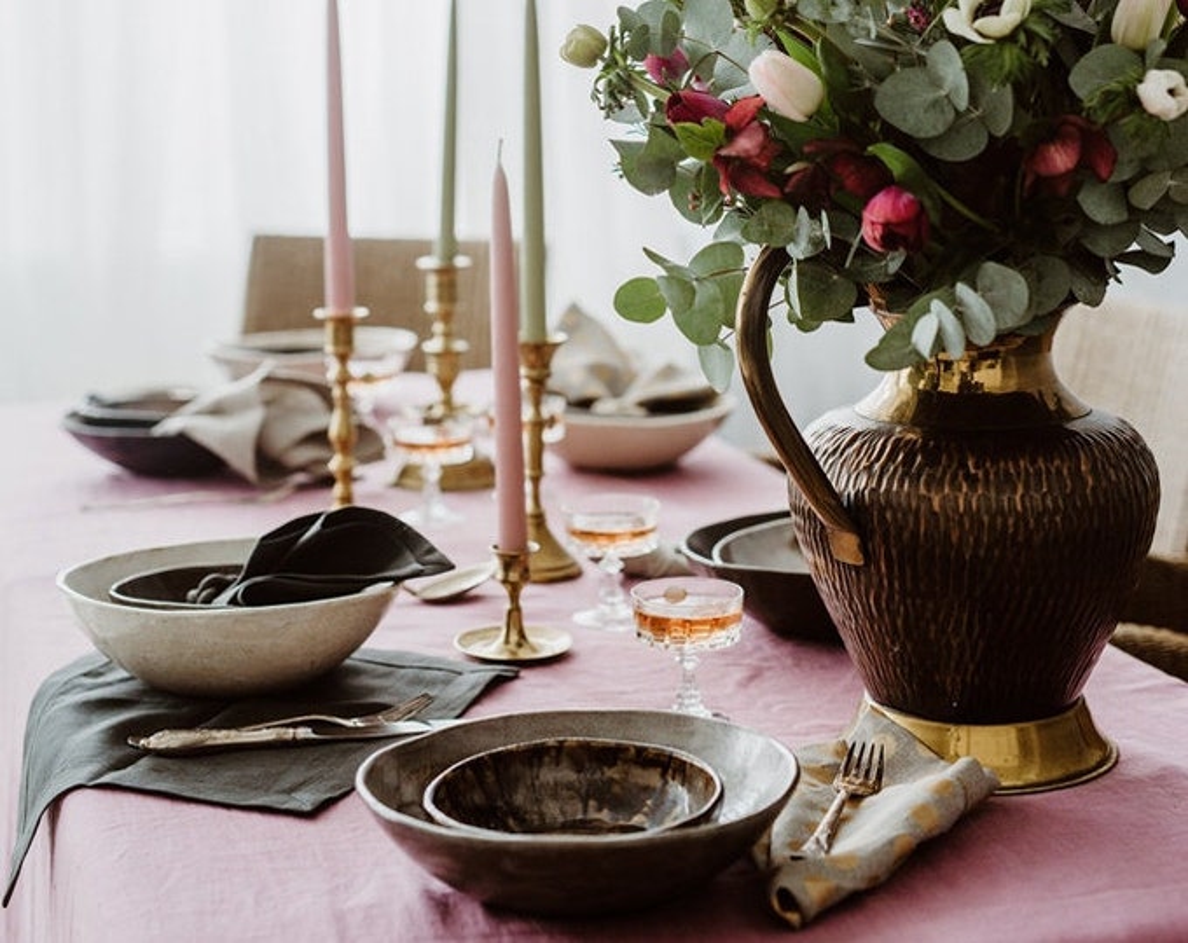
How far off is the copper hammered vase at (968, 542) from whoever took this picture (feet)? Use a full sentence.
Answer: The distance between the lens and the copper hammered vase at (968, 542) is 5.3 feet.
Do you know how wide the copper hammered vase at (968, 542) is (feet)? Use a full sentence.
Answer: The physical width of the copper hammered vase at (968, 542) comes out to 0.7 feet.
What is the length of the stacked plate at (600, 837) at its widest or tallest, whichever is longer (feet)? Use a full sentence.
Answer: Judging from the image, the stacked plate at (600, 837) is about 0.8 feet long.
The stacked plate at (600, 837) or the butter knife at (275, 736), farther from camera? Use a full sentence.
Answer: Between the stacked plate at (600, 837) and the butter knife at (275, 736), the object deeper in the scene is the butter knife.
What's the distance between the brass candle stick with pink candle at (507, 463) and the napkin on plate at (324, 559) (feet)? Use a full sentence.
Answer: Measured in 3D, the distance from the brass candle stick with pink candle at (507, 463) to the napkin on plate at (324, 559) is 0.5 feet.
